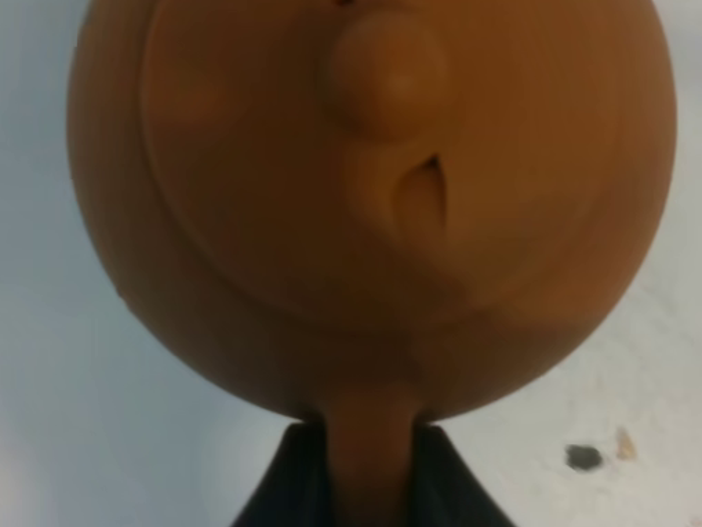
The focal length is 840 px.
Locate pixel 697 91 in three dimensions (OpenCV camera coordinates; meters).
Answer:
(0.088, -0.044, 0.215)

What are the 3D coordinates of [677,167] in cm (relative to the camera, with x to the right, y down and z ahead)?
(8.4, -2.5, 21.7)

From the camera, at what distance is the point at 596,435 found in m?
0.23

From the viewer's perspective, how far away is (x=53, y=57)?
0.744ft

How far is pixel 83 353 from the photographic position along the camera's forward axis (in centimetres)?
23.5

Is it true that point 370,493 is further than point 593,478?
No

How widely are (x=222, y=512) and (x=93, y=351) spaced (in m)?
0.06

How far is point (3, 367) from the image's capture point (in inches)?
9.34

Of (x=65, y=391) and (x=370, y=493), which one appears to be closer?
(x=370, y=493)

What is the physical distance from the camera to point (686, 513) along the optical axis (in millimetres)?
225

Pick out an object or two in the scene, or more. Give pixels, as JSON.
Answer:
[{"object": "teapot", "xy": [368, 148]}]

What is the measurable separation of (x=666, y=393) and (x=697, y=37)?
0.09 meters

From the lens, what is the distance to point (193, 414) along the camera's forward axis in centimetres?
23.4

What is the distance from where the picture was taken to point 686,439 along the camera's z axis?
223 mm

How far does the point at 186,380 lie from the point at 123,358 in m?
0.02

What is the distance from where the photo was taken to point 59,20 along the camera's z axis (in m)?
0.23
